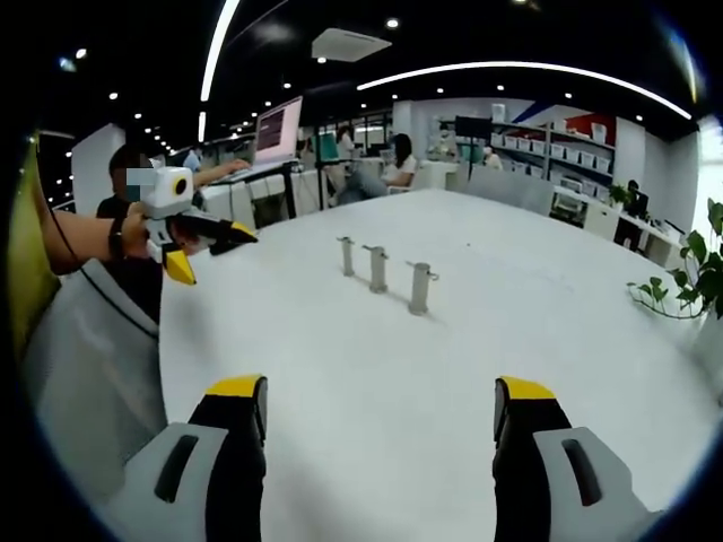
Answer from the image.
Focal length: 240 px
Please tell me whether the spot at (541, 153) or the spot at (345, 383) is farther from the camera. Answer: The spot at (541, 153)
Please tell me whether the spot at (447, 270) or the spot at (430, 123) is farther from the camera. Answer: The spot at (430, 123)
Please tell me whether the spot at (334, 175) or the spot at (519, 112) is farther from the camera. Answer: The spot at (519, 112)
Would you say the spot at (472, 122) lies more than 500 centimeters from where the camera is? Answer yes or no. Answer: No
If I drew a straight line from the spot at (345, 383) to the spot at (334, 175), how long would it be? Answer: 245 centimeters
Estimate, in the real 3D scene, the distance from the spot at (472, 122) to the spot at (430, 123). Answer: 214 centimeters
